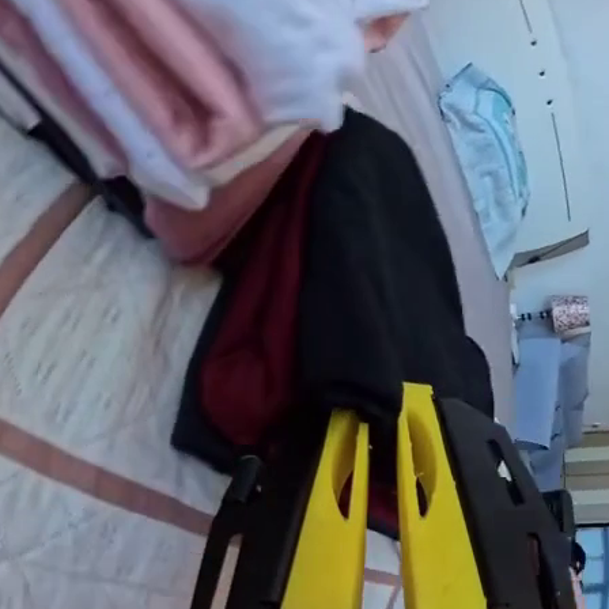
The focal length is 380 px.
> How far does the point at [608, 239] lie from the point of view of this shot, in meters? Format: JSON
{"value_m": 1.79}
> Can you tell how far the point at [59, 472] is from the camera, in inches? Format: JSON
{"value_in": 5}
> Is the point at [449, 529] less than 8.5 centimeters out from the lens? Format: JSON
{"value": true}
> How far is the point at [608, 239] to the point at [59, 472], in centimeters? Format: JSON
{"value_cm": 253}
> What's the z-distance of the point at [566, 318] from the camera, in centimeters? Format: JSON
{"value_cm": 211}
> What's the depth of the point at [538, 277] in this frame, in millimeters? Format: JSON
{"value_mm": 2145}
